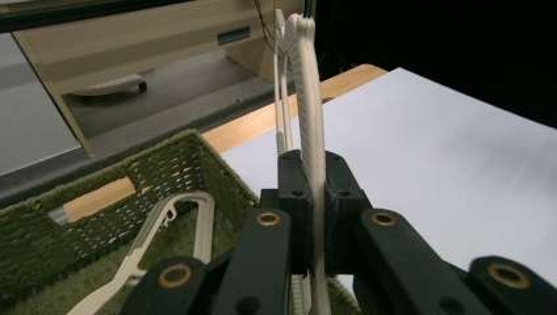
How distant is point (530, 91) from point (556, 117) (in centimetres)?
11.3

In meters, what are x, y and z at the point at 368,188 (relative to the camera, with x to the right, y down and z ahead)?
(0.142, 0.049, 0.442)

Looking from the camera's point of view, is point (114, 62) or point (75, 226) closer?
point (75, 226)

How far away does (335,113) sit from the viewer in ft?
1.952

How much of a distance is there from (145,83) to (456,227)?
6.082 feet

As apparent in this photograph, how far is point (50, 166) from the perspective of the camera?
126.8 centimetres

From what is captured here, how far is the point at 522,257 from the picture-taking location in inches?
14.13

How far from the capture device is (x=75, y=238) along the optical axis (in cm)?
31.8

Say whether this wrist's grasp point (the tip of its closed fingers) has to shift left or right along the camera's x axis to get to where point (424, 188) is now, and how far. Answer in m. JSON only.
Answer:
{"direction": "right", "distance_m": 0.221}

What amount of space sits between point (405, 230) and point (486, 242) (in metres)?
0.408

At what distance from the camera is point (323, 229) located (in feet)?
0.283

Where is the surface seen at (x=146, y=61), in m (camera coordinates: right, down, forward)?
(-0.621, -0.455, 1.341)

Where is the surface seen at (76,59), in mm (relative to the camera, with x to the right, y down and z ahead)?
(-826, -401, 1161)

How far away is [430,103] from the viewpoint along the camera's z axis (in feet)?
2.070

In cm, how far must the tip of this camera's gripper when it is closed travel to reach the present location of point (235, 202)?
22.7

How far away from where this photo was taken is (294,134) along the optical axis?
544 millimetres

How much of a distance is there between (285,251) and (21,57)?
53.71 inches

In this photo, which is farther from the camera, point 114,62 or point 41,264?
point 114,62

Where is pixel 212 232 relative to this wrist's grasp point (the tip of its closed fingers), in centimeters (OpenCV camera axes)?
(-9.5, 9.2, 25.6)

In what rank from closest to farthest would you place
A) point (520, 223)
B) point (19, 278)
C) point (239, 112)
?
point (19, 278), point (520, 223), point (239, 112)

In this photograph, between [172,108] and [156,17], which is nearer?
[156,17]

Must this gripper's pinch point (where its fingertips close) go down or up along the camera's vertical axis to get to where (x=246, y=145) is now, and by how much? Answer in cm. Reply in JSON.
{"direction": "up", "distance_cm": 2.8}

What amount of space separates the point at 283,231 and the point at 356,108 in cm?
58.2

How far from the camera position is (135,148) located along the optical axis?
137.7 cm

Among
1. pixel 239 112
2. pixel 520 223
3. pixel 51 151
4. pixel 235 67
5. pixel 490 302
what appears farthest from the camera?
pixel 235 67

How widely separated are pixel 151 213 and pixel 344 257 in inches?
12.38

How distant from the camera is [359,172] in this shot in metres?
0.468
